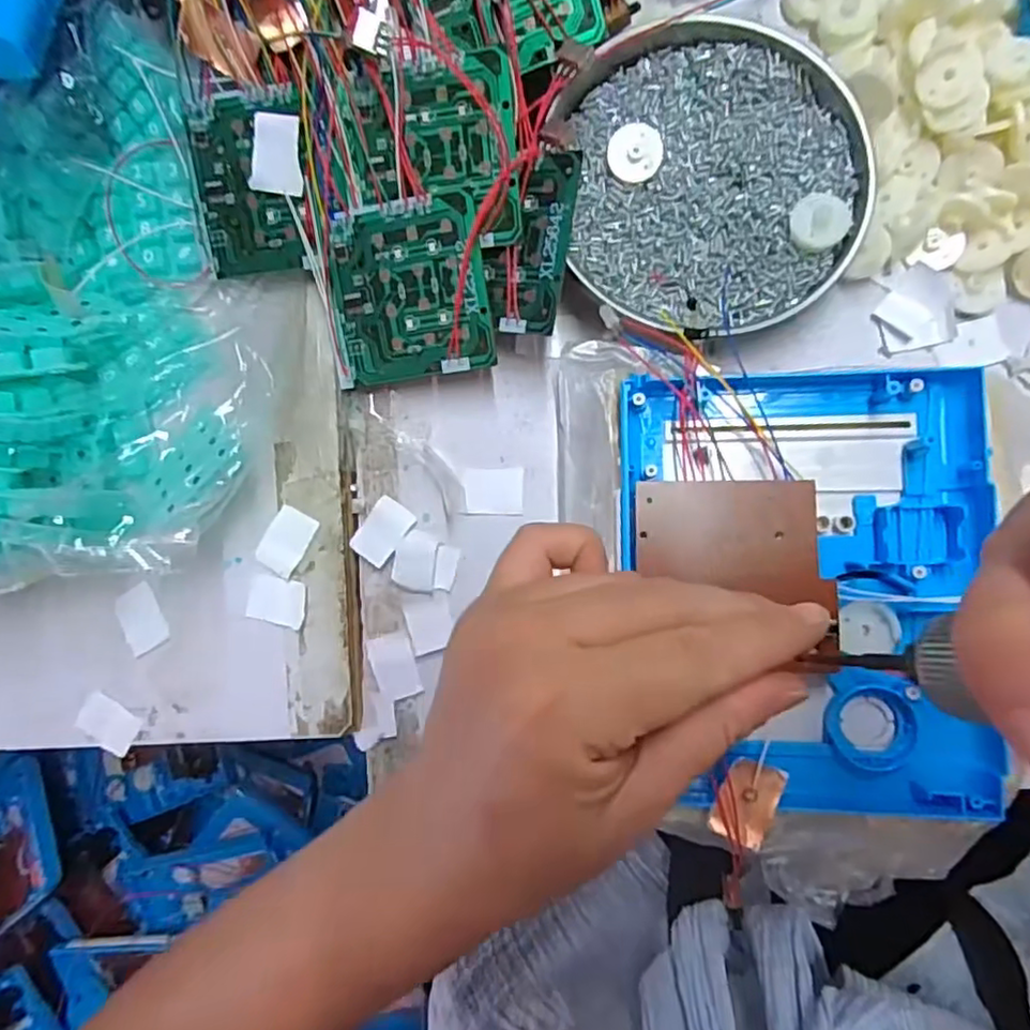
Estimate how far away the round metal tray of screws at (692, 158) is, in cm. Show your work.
Opposite edges: (549, 134), (869, 134)
Real size ~ 13.7 cm
Size in the image = 869 - 549 = 320 px
Focal length ~ 670 px
Depth = focal length * real size / size in the image = 670 * 13.7 / 320 = 28.7 cm
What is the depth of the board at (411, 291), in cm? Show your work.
Opposite edges: (391, 202), (421, 379)
Real size ~ 7.7 cm
Size in the image = sqrt((421 - 391)**2 + (379 - 202)**2) = 180 px
Depth = focal length * real size / size in the image = 670 * 7.7 / 180 = 28.7 cm
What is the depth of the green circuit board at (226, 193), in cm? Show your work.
Opposite edges: (241, 94), (257, 274)
Real size ~ 7.8 cm
Size in the image = sqrt((257 - 241)**2 + (274 - 94)**2) = 181 px
Depth = focal length * real size / size in the image = 670 * 7.8 / 181 = 28.9 cm
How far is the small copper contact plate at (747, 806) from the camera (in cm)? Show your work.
Opposite edges: (762, 765), (730, 846)
Real size ~ 3.2 cm
Size in the image = sqrt((762 - 730)**2 + (846 - 765)**2) = 87 px
Depth = focal length * real size / size in the image = 670 * 3.2 / 87 = 24.6 cm
